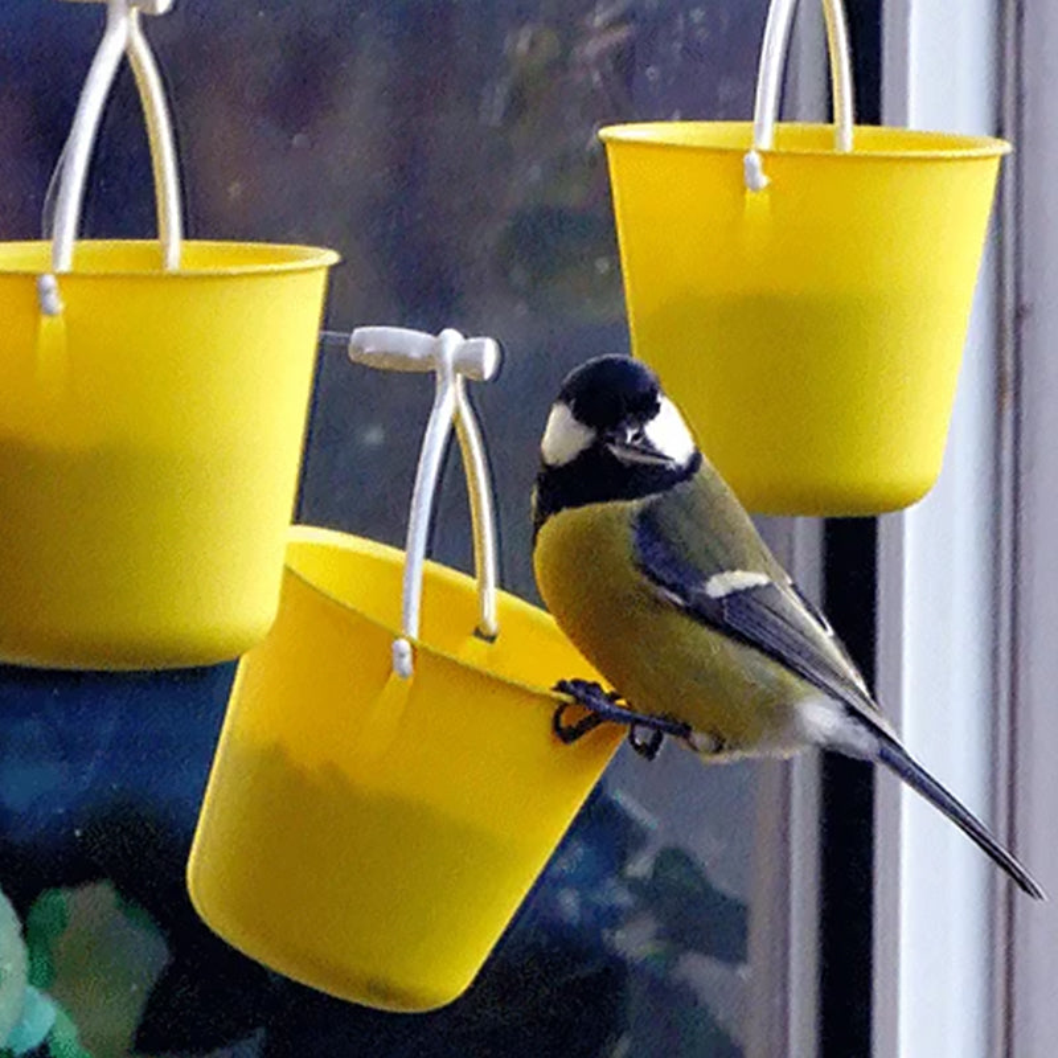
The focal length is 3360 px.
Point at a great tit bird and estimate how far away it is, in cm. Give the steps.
Pixel: (696, 594)
Opposite edges: (549, 415), (1033, 895)
Size in pixels = √((1033 - 549)² + (895 - 415)²) = 682 px
True size ≈ 12.9 cm
Depth = focal length · true size / size in pixels = 3360 · 12.9 / 682 = 63.6 cm
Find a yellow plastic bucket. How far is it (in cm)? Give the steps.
Pixel: (394, 745)
Opposite edges: (352, 999), (463, 337)
Size in pixels = √((463 - 352)² + (999 - 337)²) = 671 px
True size ≈ 11.8 cm
Depth = focal length · true size / size in pixels = 3360 · 11.8 / 671 = 59.1 cm
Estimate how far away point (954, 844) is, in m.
0.805
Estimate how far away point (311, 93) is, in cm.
72.1
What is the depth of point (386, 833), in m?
0.584
